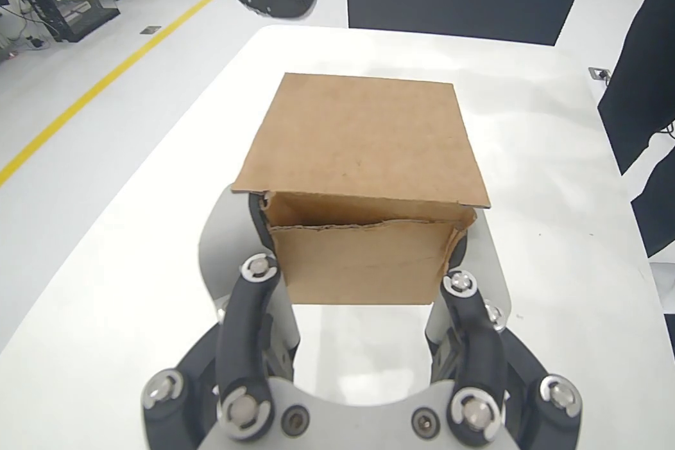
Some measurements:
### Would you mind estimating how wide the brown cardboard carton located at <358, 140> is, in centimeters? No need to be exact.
8 cm

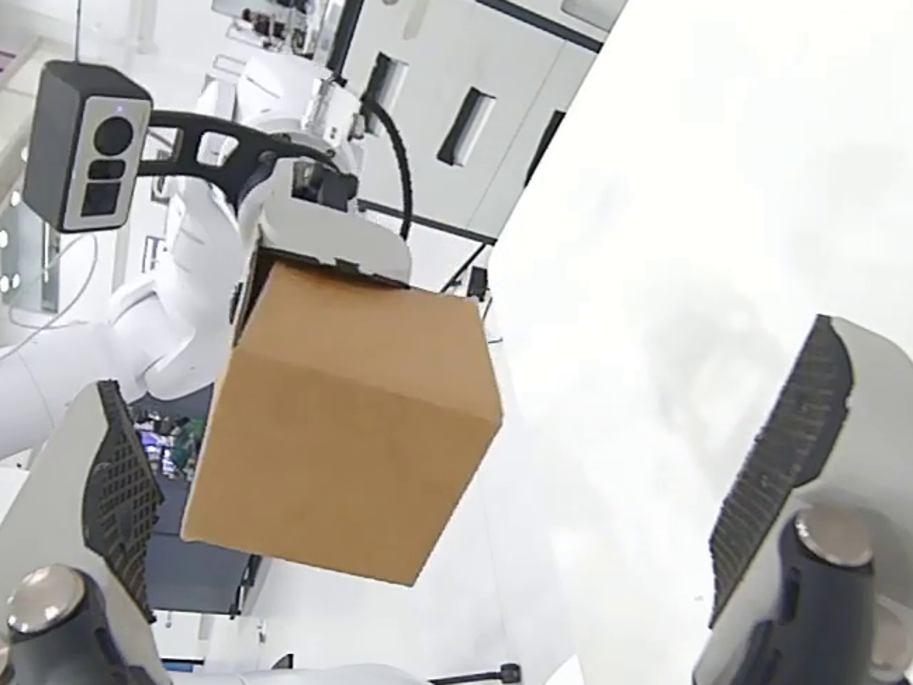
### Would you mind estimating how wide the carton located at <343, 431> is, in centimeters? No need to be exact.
8 cm

